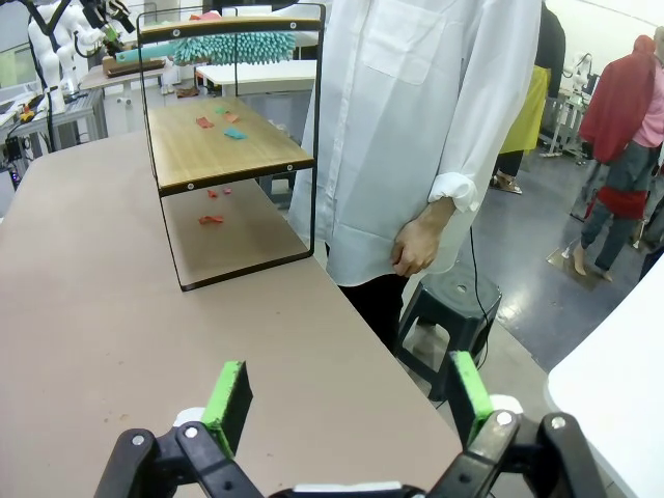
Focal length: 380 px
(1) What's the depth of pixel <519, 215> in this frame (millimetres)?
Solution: 2607
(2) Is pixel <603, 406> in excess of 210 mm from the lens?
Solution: yes
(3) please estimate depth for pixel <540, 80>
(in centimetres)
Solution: 200.2
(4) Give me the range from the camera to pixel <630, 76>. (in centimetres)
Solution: 129.4
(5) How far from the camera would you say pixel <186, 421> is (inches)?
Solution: 3.7
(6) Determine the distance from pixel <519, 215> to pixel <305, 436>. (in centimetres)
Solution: 273.8
